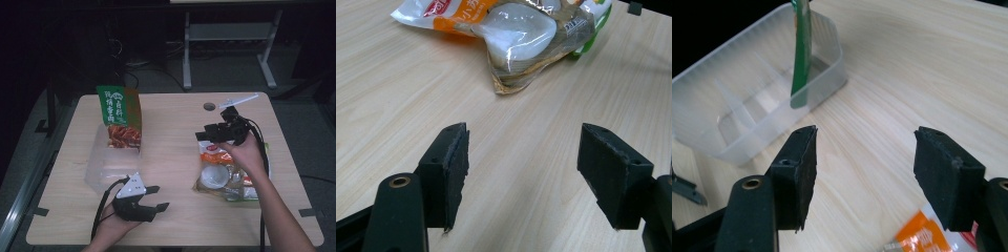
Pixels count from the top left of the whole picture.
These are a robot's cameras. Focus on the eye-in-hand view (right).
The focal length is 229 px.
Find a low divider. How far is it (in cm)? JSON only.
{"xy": [734, 107], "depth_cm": 39.7}
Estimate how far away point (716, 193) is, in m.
0.310
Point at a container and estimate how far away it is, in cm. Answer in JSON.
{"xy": [700, 94], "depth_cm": 35.6}
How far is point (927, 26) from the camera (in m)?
0.378
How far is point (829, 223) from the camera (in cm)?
24.6
